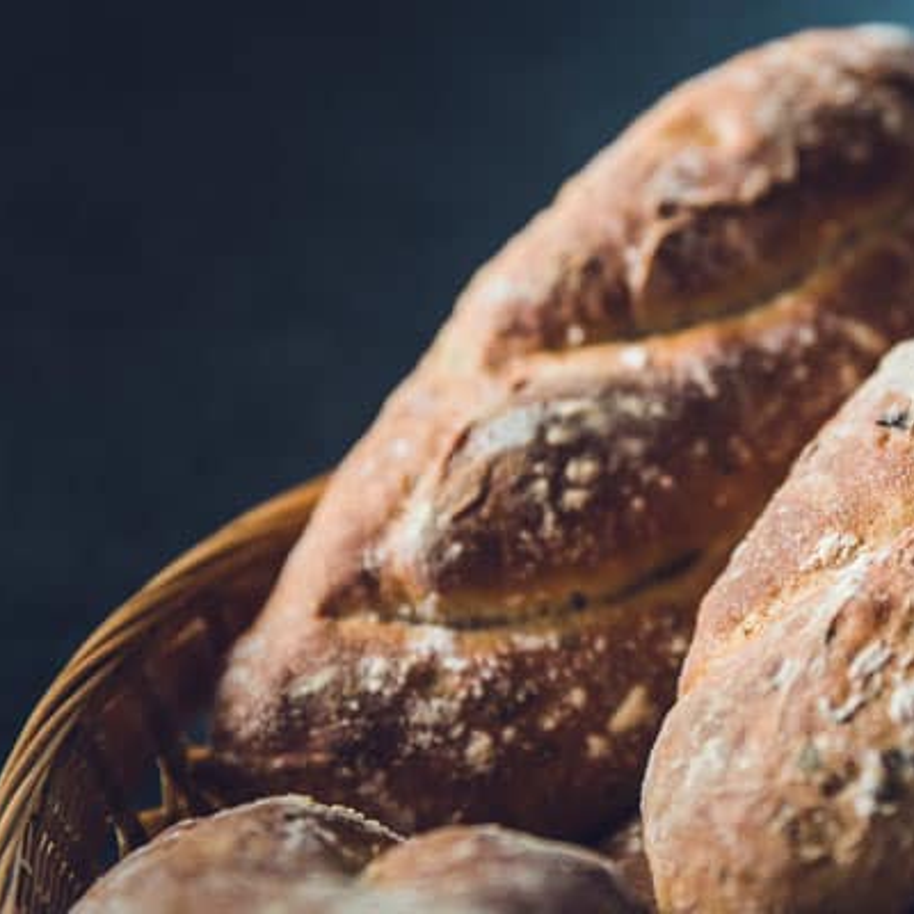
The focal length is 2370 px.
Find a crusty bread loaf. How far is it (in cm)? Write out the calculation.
Position in the image: (597, 446)
Opposite edges: (323, 796), (912, 42)
Size in the image = sqrt((912 - 323)^2 + (796 - 42)^2) = 957 px
True size: about 18.0 cm
Depth = focal length * true size / size in the image = 2370 * 18.0 / 957 = 44.6 cm
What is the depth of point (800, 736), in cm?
34.6
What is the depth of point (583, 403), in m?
0.443
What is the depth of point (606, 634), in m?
0.434
